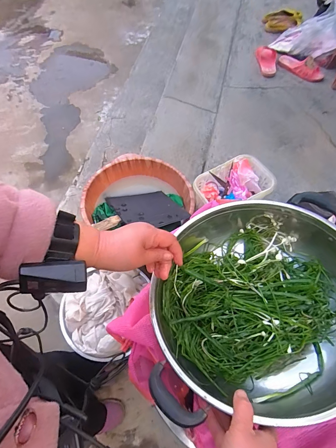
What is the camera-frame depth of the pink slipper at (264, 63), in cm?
131.4
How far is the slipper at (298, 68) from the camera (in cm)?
128.9
